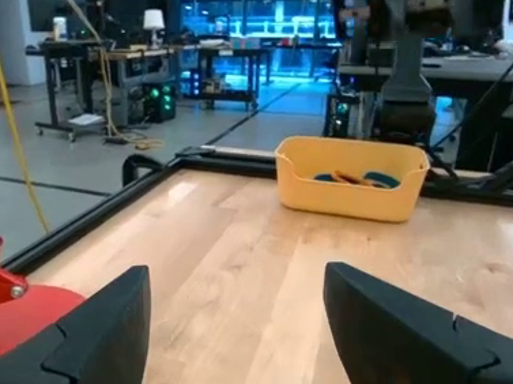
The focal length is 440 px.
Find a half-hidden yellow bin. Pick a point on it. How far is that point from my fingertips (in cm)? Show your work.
Where the fingertips would meet: pixel (235, 277), depth ≈ 11.0 cm
Half-hidden yellow bin: pixel (309, 155), depth ≈ 71.2 cm
Ahead = object depth - fingertip depth = 71.2 - 11.0 = 60.2 cm
Right of the fingertips ≈ 17.6 cm
Down from the fingertips ≈ -9.1 cm
Straight-line distance = √(ahead² + right² + down²) = √(60.2² + 17.6² + (-9.1)²) = 63.4 cm
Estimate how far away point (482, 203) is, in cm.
65.7
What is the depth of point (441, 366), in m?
0.063
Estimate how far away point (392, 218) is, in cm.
58.2
